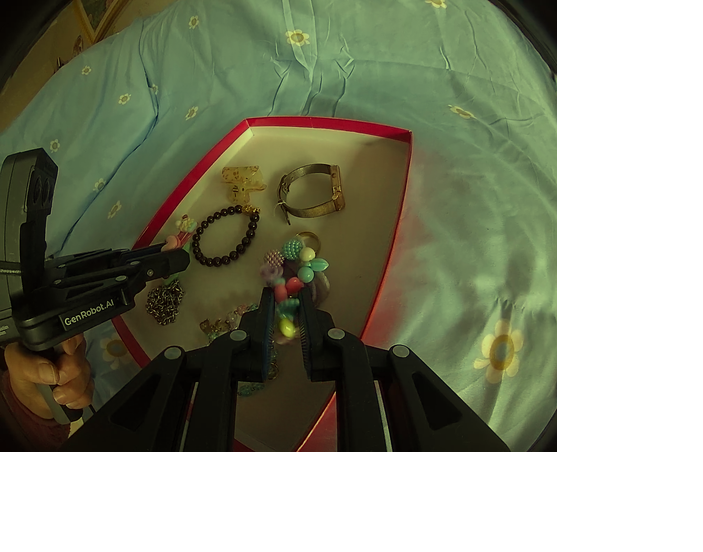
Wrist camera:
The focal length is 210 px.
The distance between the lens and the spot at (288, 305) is 5 inches.
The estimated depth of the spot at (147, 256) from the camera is 5 inches.
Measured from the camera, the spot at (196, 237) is 8 inches away.
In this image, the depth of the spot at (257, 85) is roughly 14 inches.
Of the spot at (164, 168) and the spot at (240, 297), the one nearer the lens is the spot at (240, 297).
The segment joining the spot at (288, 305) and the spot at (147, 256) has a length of 4 inches.
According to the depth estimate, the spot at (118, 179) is 17 inches from the camera.
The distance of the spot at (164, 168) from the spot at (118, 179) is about 9 inches.
